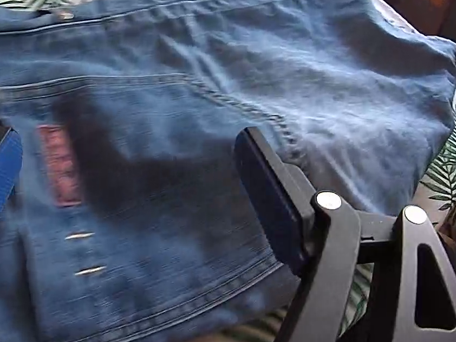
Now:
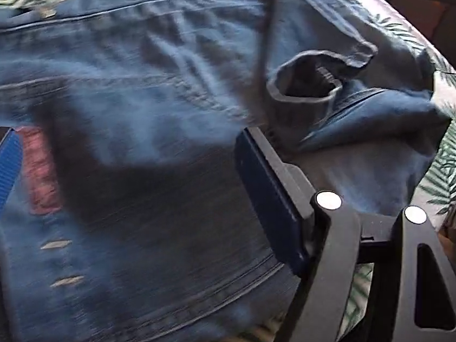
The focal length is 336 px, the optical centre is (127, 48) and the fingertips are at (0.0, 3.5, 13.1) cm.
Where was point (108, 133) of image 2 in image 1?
[127, 129]
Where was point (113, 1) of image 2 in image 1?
[128, 4]
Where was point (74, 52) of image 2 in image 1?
[92, 53]
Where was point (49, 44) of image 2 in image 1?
[67, 46]
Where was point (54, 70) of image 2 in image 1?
[73, 70]
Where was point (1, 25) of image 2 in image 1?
[22, 27]
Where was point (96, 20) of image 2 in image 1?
[112, 23]
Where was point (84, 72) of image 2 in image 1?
[102, 72]
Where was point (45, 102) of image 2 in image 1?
[66, 100]
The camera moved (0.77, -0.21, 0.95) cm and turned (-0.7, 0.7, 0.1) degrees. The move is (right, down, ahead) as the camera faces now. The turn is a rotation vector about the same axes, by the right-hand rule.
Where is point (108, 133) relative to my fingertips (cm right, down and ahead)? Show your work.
Same point in image 1: (127, 129)
Lens distortion: small
Corrected for the turn = (127, 129) rotated by (0.7, -0.7, -0.1) degrees = (123, 125)
Parallax in x = 123 − 108 = 15 px
Pixels from centre = 123 − 127 = -4 px
Depth = (focal length × move right − pixels from centre × move ahead) ÷ parallax = (336 × 0.77 − (-4) × 0.95) ÷ 15 = (258.72 − (-3.8)) ÷ 15 = 262.52 ÷ 15 = 17.5 cm
Right of the camera = (x − centre x) × depth ÷ focal length = (108 − 127) × 17.5 ÷ 336 = -1.0 cm
Down from the camera = (y − centre y) × depth ÷ focal length = (133 − 48) × 17.5 ÷ 336 = 4.4 cm
Offset = (right, down, depth) − fingertips = (-1.0, 4.4, 17.5) − (0.0, 3.5, 13.1) = (-1.0, 0.9, 4.4) cm
Would the fingertips close on that exact spot? no
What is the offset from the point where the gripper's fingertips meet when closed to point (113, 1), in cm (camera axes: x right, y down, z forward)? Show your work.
Same point in image 1: (128, 4)
Lens distortion: small
Corrected for the turn = (128, 4) rotated by (0.7, -0.7, -0.1) degrees = (124, 0)
Parallax in x = 124 − 113 = 11 px
Pixels from centre = 124 − 127 = -3 px
Depth = (focal length × move right − pixels from centre × move ahead) ÷ parallax = (336 × 0.77 − (-3) × 0.95) ÷ 11 = (258.72 − (-2.85)) ÷ 11 = 261.57 ÷ 11 = 23.8 cm
Right of the camera = (x − centre x) × depth ÷ focal length = (113 − 127) × 23.8 ÷ 336 = -1.0 cm
Down from the camera = (y − centre y) × depth ÷ focal length = (1 − 48) × 23.8 ÷ 336 = -3.3 cm
Offset = (right, down, depth) − fingertips = (-1.0, -3.3, 23.8) − (0.0, 3.5, 13.1) = (-1.0, -6.8, 10.7) cm
Would the fingertips close on that exact spot? no
